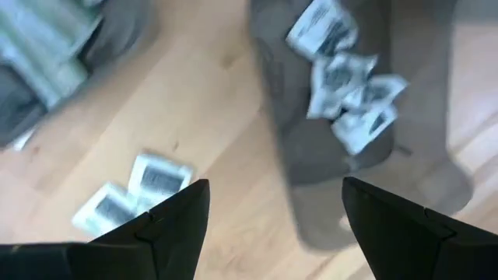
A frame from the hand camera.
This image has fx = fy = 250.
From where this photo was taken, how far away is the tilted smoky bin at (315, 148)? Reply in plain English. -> 0.248 m or so.
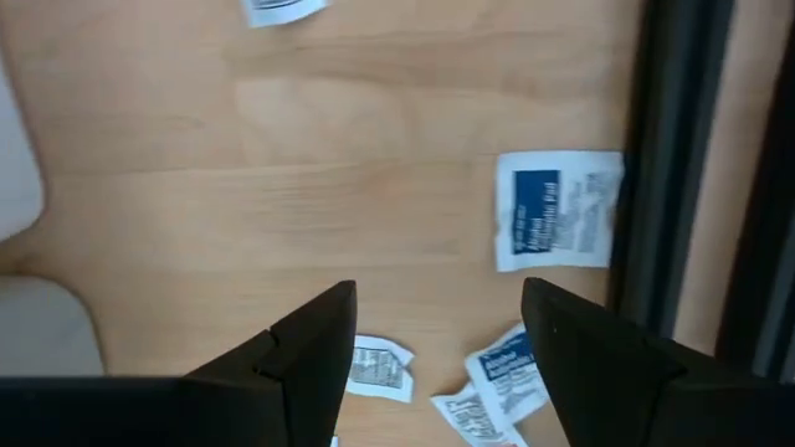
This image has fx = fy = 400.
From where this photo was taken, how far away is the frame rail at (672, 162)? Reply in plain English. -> 0.148 m or so.
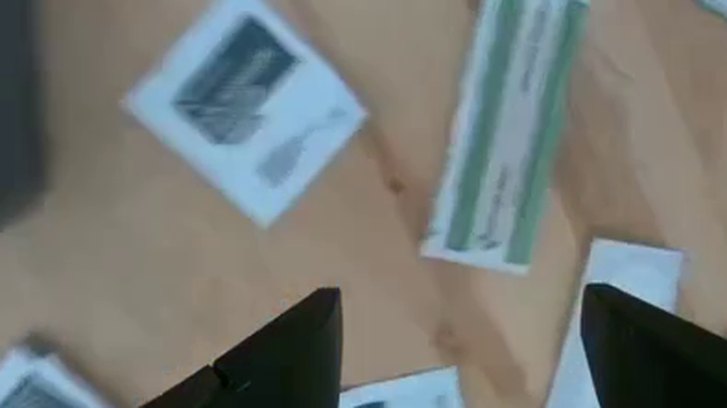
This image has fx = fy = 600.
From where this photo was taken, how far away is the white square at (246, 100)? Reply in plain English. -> 0.181 m or so.
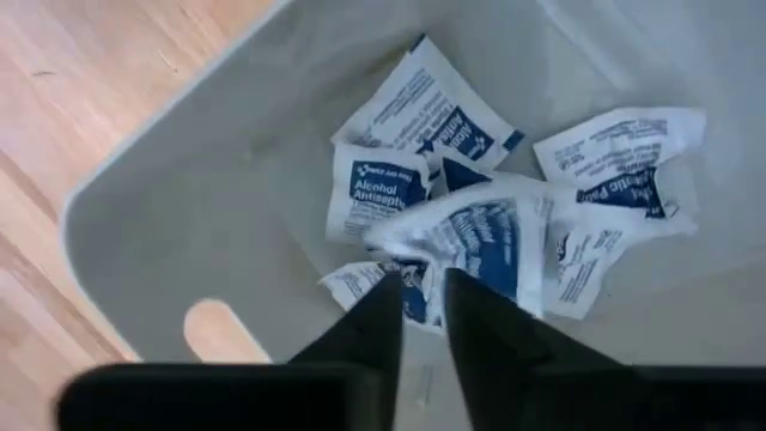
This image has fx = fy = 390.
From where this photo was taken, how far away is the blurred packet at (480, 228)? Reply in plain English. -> 0.129 m or so.
